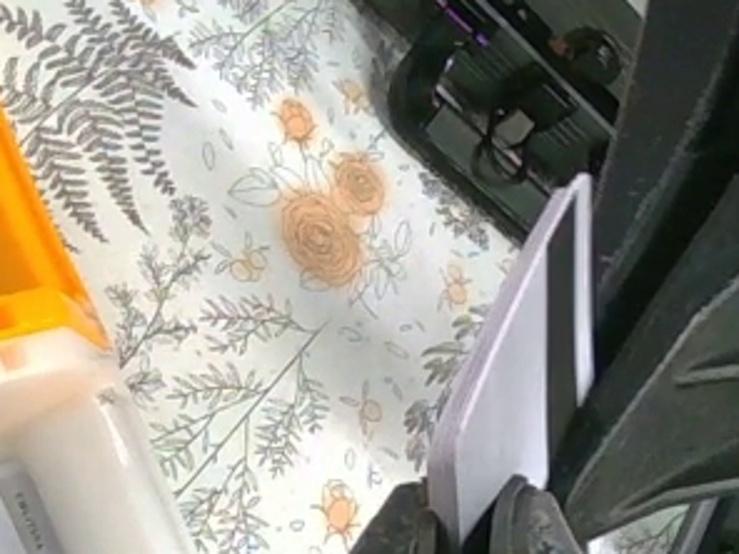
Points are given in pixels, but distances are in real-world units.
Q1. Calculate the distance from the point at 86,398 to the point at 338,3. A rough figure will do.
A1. It comes to 11 inches.

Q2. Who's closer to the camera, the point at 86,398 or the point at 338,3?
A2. It looks like the point at 86,398 is nearer.

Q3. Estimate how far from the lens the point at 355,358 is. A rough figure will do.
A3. Around 18 inches.

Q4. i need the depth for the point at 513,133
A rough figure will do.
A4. The camera is 21 inches from the point at 513,133.

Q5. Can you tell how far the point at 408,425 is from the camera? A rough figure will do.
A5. Its depth is about 18 inches.

